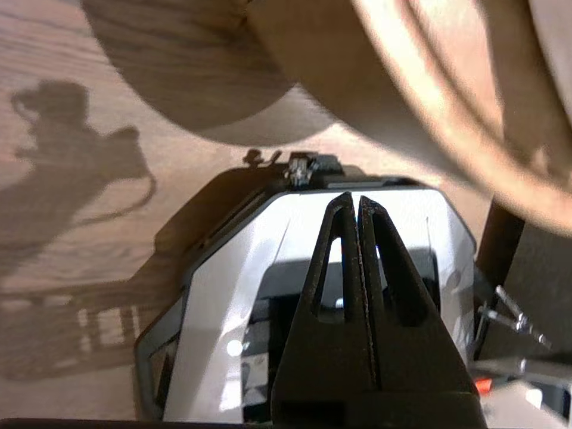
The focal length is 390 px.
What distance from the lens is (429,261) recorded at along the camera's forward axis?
0.599 m

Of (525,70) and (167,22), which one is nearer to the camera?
(525,70)

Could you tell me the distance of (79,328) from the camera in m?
0.820

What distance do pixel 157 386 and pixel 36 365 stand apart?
0.375 m

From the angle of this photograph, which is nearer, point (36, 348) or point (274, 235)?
point (274, 235)

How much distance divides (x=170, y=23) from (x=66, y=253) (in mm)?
461

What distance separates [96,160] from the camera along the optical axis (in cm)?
72.3

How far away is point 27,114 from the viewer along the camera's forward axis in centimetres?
68.9

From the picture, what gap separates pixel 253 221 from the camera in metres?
0.515

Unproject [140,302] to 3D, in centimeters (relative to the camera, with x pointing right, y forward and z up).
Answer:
(-29.5, 82.5, -18.2)

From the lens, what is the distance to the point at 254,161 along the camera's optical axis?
30.54 inches

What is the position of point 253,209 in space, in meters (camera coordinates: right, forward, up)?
(-0.042, 0.526, 0.007)

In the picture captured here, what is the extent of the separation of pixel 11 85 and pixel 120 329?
0.487 meters

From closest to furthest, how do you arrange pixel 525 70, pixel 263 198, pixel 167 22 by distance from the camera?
1. pixel 525 70
2. pixel 263 198
3. pixel 167 22

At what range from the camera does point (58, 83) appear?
2.240 ft

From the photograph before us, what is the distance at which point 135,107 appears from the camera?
712mm

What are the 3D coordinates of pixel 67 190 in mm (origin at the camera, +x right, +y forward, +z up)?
(-387, 731, 42)

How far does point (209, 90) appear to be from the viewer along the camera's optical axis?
732 millimetres

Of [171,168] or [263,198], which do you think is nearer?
[263,198]

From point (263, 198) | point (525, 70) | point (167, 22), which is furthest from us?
point (167, 22)

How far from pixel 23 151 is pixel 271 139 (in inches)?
16.74

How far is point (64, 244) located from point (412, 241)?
63.0cm

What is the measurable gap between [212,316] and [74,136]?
409 mm
